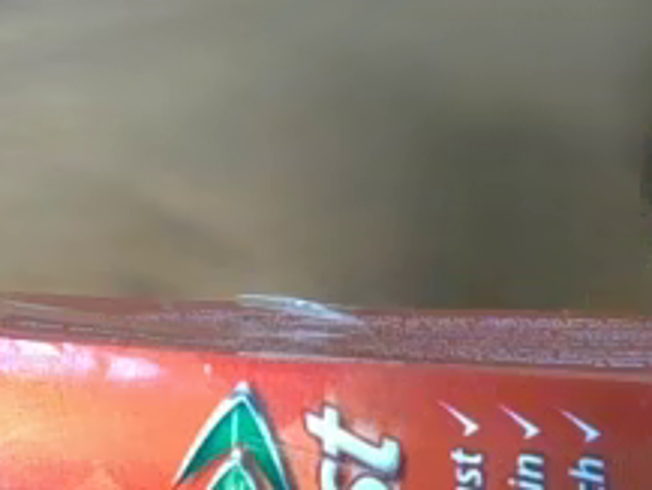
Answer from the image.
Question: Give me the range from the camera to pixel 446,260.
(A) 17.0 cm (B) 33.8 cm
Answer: (B)

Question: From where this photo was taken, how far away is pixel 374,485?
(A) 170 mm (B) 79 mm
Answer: (B)

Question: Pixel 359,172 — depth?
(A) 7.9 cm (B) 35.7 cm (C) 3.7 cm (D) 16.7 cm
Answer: (B)

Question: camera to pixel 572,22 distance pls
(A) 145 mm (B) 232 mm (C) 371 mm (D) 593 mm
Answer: (C)

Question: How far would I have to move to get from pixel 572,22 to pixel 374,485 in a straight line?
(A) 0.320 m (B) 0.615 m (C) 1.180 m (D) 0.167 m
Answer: (A)

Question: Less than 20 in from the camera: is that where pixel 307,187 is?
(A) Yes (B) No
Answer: (A)

